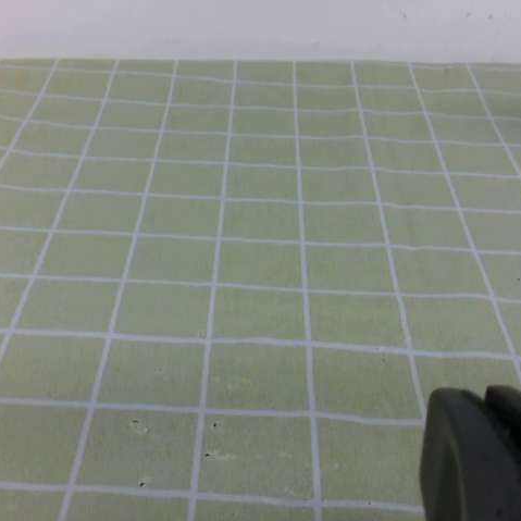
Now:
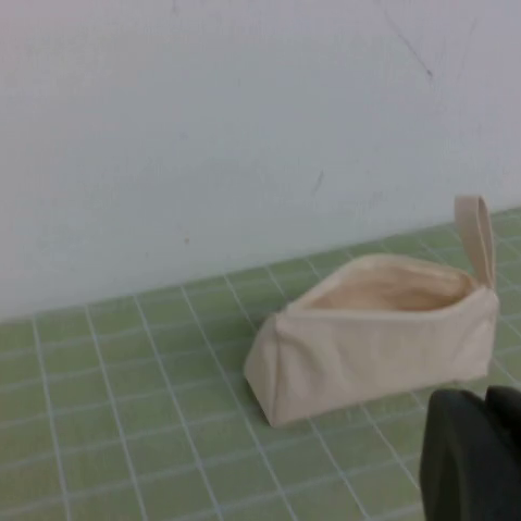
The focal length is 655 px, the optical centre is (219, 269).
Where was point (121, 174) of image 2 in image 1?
out of view
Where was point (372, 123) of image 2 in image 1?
out of view
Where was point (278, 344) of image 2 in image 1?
out of view
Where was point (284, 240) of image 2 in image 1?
out of view
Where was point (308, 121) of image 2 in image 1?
out of view
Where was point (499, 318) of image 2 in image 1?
out of view
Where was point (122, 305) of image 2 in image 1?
[450, 67]
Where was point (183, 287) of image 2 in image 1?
out of view
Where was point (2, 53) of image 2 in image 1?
out of view
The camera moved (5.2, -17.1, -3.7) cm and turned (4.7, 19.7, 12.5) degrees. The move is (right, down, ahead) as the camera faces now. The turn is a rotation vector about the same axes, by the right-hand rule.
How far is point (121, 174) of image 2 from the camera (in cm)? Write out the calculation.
Match in image 1: out of view, so can't triangulate
Estimated depth ~ 58.7 cm
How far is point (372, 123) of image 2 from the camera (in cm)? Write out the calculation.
Match in image 1: out of view, so can't triangulate
Estimated depth ~ 67.7 cm
